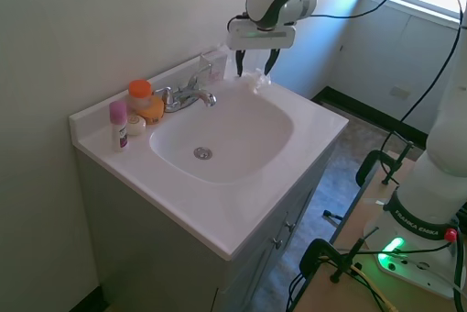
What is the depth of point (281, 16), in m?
0.831
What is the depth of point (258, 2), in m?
0.809
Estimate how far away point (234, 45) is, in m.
1.014
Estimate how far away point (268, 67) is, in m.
1.110
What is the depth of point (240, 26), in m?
0.975
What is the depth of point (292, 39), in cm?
104.4
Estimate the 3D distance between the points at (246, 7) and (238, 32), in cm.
14.2
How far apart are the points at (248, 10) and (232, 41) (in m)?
0.167
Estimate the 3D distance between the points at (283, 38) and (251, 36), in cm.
9.9
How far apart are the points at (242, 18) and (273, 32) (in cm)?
10.3
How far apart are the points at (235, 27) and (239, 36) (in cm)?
3.2
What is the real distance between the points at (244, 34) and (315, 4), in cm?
21.0
